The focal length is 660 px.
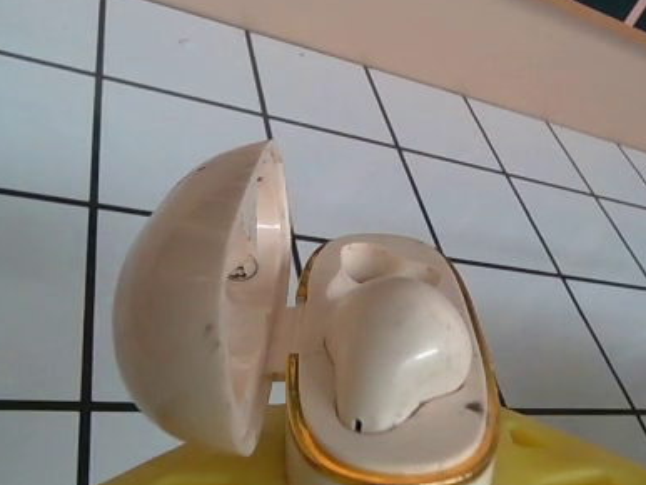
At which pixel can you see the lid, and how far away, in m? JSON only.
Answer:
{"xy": [199, 304], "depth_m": 0.059}

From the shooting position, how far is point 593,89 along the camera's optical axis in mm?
587

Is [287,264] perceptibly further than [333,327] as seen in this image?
Yes

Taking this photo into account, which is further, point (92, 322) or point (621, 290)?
point (621, 290)

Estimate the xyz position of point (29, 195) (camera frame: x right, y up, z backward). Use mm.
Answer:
(-128, 21, -295)

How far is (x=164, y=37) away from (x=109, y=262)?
193 mm

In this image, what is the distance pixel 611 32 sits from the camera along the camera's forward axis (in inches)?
21.36

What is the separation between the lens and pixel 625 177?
60.3 cm

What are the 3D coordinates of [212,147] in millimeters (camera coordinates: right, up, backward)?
(-61, 53, -371)

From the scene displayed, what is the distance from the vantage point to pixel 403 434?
6.4 centimetres

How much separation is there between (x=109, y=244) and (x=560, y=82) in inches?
17.25

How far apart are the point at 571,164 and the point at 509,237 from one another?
0.169 metres

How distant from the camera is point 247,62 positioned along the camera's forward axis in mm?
446

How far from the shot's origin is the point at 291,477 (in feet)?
0.222

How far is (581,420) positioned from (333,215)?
17.6cm

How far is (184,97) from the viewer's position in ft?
1.282

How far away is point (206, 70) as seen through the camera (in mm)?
419
